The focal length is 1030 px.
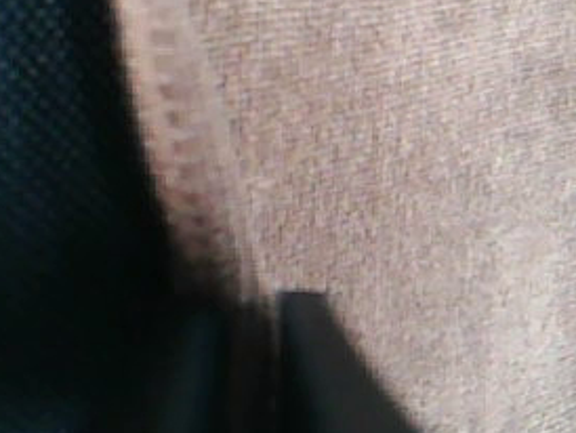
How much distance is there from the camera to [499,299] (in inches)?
7.09

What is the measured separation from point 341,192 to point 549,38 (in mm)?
52

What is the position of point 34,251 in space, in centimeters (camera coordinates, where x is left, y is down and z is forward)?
(2.8, 0.4, 11.4)

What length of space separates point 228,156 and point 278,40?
0.016 m

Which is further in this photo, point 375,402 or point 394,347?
point 394,347

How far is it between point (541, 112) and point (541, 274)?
30 mm

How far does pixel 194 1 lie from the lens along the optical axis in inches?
4.69

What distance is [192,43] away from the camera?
0.390 feet

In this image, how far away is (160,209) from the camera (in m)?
0.124

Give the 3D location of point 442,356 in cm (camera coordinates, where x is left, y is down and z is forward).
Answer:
(-2.5, 2.2, 17.2)

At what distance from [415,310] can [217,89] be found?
57 mm

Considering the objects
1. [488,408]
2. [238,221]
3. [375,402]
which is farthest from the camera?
[488,408]

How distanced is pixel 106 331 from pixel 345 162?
4.2 cm

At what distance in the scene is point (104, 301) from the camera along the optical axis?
12.2 centimetres

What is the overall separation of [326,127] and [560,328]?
78 mm

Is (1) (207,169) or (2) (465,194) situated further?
(2) (465,194)

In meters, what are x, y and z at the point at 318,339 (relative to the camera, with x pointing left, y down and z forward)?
(-0.003, 0.012, 0.105)

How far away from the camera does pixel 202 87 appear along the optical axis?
0.398 ft

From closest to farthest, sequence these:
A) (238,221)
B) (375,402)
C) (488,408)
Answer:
(375,402) → (238,221) → (488,408)

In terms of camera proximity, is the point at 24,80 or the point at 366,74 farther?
the point at 366,74

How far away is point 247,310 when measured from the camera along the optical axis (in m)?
0.128

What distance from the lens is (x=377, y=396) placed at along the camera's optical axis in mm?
95

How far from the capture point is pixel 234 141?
129 mm
